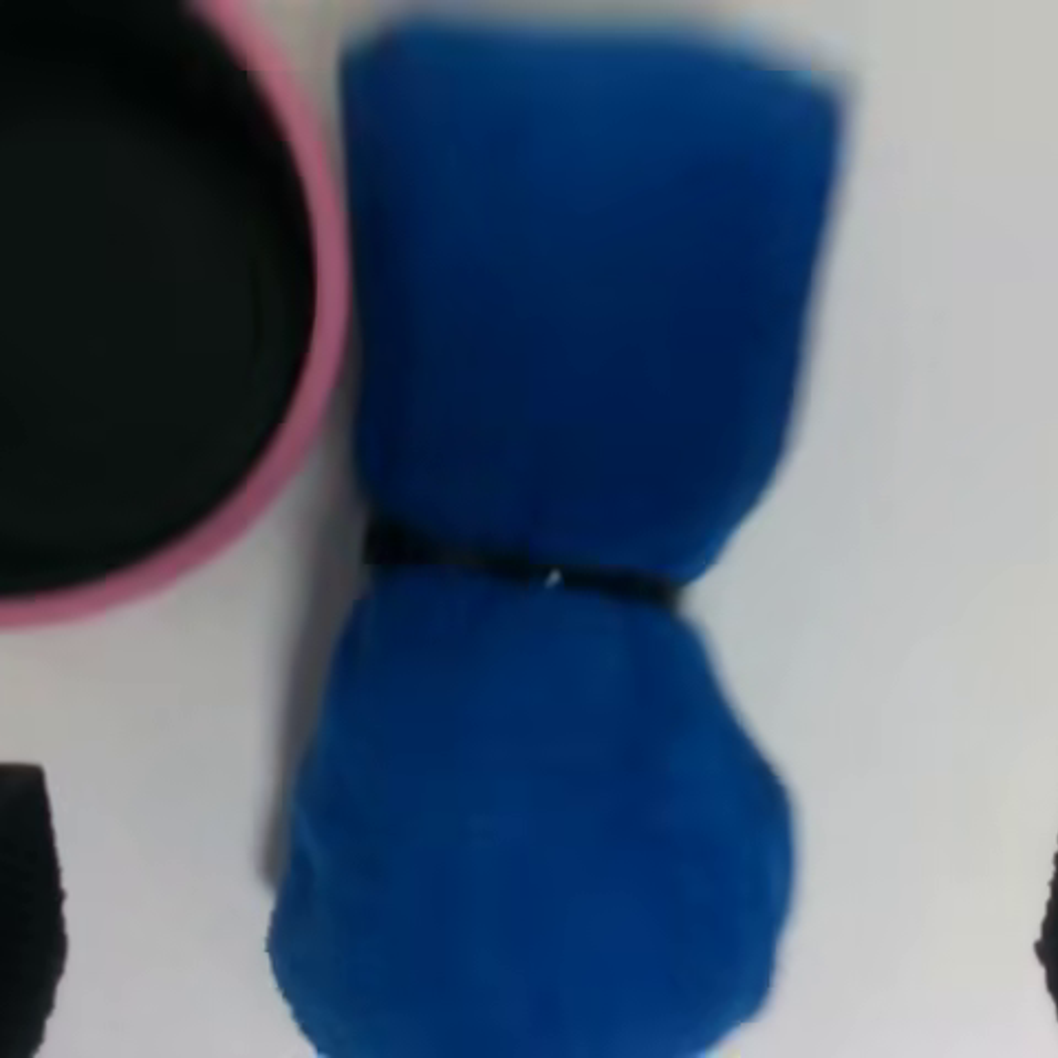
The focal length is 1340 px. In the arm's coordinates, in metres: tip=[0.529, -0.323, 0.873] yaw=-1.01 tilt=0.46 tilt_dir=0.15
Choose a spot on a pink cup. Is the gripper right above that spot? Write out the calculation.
Pink cup: at (42, 311)
Where the gripper would land: (441, 760)
Offset right in the image: about -0.057 m
Offset up in the image: about 0.064 m
Image right, in the arm's axes = (cos(yaw), sin(yaw)) = (cos(-1.01), sin(-1.01)) = (0.532, -0.847)
Image up, in the arm's axes = (-sin(yaw), cos(yaw)) = (0.847, 0.532)
Move = offset right * image right + offset up * image up = -0.057 * (0.532, -0.847) + 0.064 * (0.847, 0.532) = (0.024, 0.082) m
New position = tip + move = (0.529, -0.323) + (0.024, 0.082) = (0.553, -0.241) m
Distance to move = sqrt(0.024^2 + 0.082^2) = 0.085 m
Lined up (within 0.02 m)? 0.085 >= 0.02, so no
